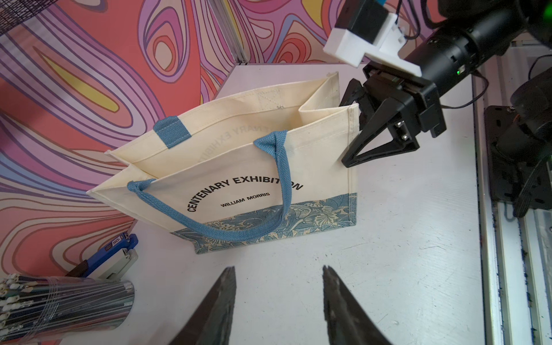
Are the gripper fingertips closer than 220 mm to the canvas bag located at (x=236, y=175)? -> Yes.
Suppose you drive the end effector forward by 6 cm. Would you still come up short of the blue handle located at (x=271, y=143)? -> Yes.
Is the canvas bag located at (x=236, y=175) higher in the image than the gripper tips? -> Yes.
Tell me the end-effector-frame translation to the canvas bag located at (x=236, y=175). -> Left by 50 mm, down by 26 mm, forward by 148 mm.
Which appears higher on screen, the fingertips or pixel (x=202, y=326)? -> The fingertips.
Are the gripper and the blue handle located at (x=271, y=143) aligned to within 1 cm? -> No.
